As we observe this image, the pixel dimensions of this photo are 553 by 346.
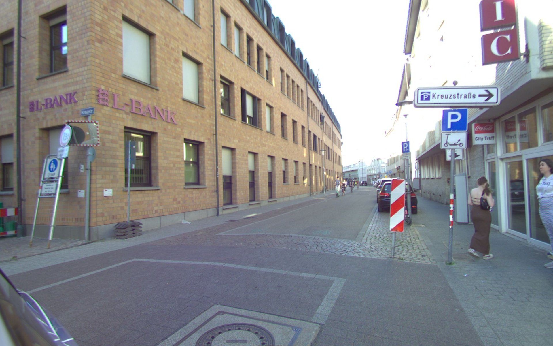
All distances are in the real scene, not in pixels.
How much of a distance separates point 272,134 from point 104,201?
14373mm

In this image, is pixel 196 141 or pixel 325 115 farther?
pixel 325 115

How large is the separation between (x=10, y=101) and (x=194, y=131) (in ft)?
21.3

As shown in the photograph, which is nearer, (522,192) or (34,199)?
(522,192)

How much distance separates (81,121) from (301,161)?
71.8ft

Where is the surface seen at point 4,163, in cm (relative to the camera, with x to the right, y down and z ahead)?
(-1018, -31, 1092)

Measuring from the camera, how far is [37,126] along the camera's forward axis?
9627mm

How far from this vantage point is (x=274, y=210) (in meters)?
16.3

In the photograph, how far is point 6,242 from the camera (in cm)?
866

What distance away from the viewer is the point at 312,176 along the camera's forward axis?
3324cm

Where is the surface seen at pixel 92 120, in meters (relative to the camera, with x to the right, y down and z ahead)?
(-5.14, -1.43, 8.24)

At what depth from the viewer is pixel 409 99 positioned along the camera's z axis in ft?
34.8

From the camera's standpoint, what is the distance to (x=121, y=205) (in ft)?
30.8

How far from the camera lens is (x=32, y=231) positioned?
31.5 feet

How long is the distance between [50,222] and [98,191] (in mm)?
2164

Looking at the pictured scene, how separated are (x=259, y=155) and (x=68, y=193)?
1195cm

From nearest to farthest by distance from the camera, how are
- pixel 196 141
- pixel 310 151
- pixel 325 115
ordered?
1. pixel 196 141
2. pixel 310 151
3. pixel 325 115

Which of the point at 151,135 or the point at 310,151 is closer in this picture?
the point at 151,135

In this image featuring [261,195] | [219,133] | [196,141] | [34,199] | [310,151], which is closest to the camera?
[34,199]

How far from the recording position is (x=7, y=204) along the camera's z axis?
10145 mm

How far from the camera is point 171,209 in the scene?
11505 mm

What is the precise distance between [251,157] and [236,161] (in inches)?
104

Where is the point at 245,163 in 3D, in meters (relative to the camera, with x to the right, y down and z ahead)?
(-1.62, -0.49, 17.59)
